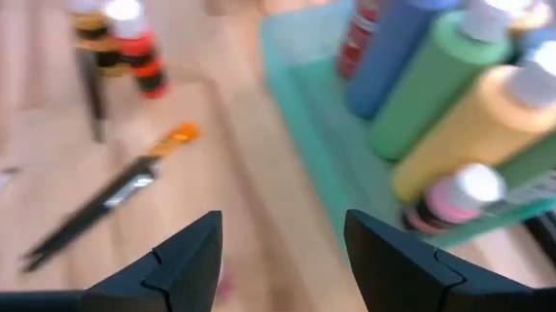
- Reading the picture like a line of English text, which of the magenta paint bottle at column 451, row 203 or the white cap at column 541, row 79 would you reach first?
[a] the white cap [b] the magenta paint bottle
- b
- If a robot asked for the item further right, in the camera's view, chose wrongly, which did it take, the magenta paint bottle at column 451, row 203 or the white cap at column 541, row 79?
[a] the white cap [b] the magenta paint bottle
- b
